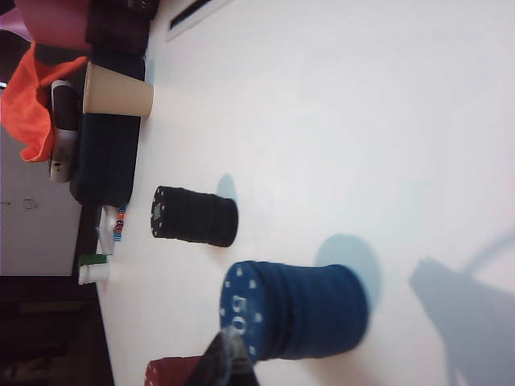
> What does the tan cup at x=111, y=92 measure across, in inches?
2.4 in
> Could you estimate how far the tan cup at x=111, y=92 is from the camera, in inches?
21.3 in
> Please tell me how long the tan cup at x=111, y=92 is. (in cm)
9.7 cm
